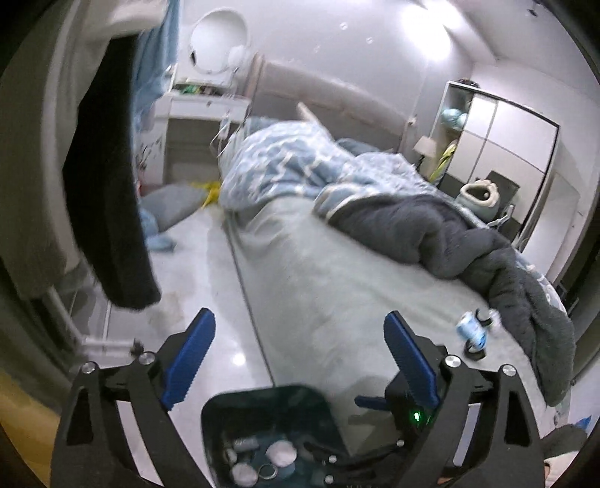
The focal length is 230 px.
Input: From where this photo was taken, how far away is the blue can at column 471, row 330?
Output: 0.316 metres
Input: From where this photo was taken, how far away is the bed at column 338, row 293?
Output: 0.392 metres
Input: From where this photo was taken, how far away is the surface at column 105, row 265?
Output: 0.298 metres
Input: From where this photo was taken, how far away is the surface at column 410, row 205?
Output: 0.497 metres
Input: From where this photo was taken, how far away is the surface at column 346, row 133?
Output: 1.676 metres
